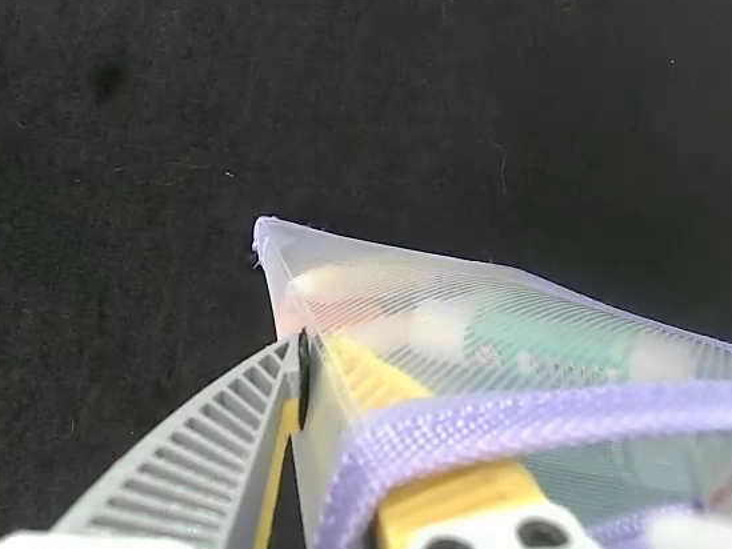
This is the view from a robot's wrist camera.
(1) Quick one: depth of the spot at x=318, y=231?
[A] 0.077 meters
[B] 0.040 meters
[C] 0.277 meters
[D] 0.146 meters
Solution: C
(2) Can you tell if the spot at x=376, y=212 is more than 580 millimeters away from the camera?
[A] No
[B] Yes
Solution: A
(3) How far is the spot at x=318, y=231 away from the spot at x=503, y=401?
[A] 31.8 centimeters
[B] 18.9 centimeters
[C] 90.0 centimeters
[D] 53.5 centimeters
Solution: B
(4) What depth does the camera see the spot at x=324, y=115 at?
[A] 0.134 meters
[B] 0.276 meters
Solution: B
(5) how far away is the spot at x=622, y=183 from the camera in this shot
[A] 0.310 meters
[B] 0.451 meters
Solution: A
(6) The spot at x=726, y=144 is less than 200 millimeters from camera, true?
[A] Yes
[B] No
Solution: B
